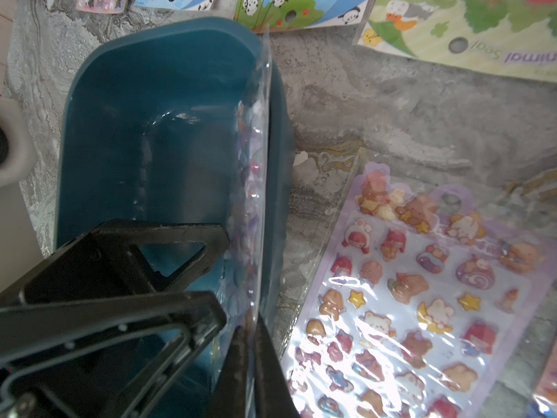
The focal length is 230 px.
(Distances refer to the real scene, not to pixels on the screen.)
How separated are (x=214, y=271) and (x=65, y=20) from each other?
13.43 inches

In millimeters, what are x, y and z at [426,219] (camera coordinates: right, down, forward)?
(80, 5, 138)

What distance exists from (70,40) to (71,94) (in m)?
0.188

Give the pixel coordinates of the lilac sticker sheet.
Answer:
(252, 202)

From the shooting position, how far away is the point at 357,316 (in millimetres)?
151

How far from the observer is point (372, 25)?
14.3 centimetres

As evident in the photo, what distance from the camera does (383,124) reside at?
5.68 inches

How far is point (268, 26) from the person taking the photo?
0.164 m

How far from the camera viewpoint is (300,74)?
160 mm

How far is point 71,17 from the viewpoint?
24.9 cm

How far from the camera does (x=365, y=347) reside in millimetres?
150

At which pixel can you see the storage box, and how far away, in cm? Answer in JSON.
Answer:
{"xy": [94, 145], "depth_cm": 16.4}

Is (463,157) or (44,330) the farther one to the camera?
(463,157)

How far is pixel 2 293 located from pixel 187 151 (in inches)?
5.30

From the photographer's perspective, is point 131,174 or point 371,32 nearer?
point 371,32

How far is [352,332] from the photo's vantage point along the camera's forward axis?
0.152 m

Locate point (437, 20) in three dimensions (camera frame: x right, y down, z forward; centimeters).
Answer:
(8.4, -9.4, 13.4)

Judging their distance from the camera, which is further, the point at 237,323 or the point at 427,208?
the point at 427,208

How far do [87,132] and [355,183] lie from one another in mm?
193
